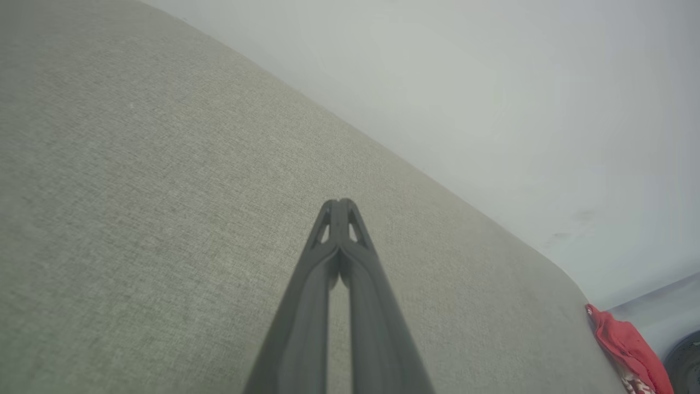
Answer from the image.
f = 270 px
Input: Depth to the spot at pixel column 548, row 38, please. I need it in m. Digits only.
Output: 0.512
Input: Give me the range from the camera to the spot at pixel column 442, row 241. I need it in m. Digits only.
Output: 0.351
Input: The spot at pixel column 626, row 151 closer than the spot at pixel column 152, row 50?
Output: No.
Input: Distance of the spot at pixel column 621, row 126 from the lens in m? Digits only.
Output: 0.590
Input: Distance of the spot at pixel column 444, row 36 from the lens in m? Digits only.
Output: 0.531
